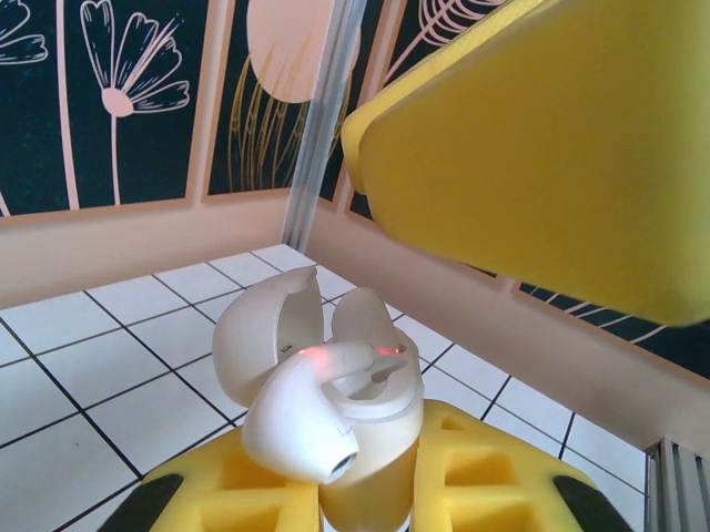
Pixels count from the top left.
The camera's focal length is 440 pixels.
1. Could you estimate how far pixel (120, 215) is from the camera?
23.6 in
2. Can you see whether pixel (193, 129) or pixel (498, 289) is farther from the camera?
pixel (498, 289)
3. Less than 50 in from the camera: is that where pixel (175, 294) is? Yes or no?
yes
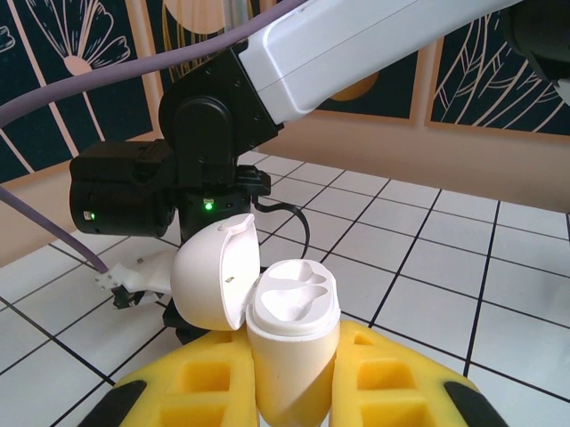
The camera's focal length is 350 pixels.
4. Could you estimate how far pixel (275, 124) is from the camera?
8.7 in
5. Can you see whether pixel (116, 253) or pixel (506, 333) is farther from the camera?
pixel (116, 253)
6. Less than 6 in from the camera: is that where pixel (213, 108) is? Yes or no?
no
